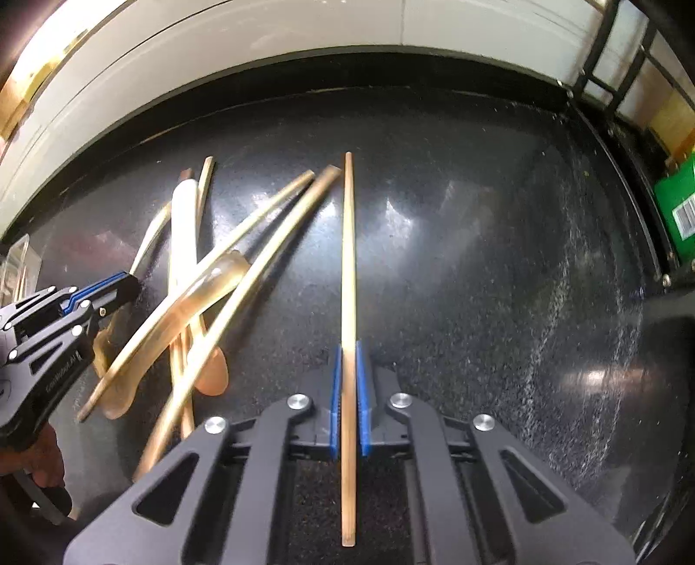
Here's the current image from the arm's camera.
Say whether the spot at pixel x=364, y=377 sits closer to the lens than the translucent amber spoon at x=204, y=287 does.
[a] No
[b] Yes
b
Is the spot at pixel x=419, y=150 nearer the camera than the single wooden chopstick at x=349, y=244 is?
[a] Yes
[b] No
b
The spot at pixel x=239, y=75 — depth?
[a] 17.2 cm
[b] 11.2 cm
a
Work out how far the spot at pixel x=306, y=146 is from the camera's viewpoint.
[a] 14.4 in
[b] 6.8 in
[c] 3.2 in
b
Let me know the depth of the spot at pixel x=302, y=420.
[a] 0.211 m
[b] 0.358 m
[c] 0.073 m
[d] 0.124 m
c
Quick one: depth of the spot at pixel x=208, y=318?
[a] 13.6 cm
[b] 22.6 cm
a
